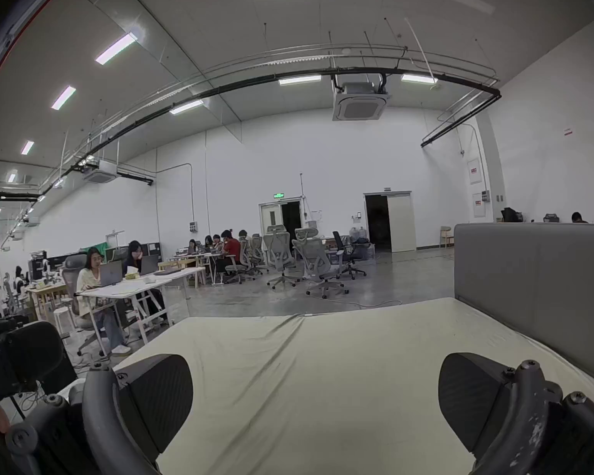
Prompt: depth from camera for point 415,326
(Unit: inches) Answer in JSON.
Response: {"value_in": 38.7}

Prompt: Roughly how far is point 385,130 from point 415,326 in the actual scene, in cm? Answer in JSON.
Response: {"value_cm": 723.2}

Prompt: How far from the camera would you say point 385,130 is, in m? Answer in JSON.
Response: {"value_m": 6.456}

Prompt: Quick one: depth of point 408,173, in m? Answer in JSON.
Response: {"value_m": 6.433}

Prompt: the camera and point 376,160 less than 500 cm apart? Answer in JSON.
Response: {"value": false}

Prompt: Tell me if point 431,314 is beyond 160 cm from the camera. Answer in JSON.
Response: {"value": false}

